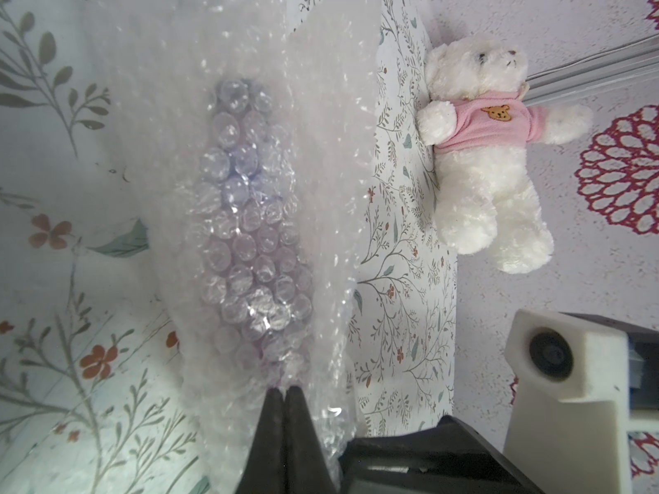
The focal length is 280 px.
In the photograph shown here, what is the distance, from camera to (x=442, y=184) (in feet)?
1.38

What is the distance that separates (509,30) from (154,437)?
2.231 ft

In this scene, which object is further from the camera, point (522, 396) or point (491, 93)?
point (491, 93)

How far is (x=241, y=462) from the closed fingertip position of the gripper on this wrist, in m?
0.05

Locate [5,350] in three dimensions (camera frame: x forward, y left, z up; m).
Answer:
(0.073, 0.103, -0.031)

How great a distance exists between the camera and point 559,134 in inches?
16.89

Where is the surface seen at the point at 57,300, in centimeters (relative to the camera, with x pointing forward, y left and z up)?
(8.5, 9.7, -1.8)

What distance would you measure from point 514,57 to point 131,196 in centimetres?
47.7

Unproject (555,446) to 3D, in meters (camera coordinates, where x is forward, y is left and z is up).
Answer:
(0.138, -0.097, -0.081)

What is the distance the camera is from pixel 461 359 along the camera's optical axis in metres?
0.60

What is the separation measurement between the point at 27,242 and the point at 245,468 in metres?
0.10

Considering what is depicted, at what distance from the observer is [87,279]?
9.2cm

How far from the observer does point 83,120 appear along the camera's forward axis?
9.1cm

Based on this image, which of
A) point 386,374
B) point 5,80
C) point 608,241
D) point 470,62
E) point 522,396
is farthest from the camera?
point 608,241

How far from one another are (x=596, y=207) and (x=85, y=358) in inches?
28.27

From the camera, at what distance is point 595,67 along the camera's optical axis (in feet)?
1.84

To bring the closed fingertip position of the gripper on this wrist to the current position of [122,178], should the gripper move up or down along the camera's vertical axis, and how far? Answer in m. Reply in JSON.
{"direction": "up", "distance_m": 0.077}

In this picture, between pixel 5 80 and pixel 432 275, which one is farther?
pixel 432 275

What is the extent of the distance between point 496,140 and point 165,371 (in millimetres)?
455

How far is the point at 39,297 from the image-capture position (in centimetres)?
8.1

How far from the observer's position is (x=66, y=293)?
0.09m

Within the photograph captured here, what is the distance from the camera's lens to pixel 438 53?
0.43 metres

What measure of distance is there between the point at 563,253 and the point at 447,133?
34.0 centimetres

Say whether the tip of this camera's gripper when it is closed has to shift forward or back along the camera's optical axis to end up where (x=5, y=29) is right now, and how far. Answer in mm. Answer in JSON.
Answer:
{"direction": "back", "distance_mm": 21}

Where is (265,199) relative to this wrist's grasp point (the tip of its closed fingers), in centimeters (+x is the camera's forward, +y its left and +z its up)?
(2.2, 1.3, 6.9)

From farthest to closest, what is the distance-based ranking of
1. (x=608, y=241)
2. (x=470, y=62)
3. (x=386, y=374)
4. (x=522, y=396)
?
(x=608, y=241)
(x=470, y=62)
(x=386, y=374)
(x=522, y=396)
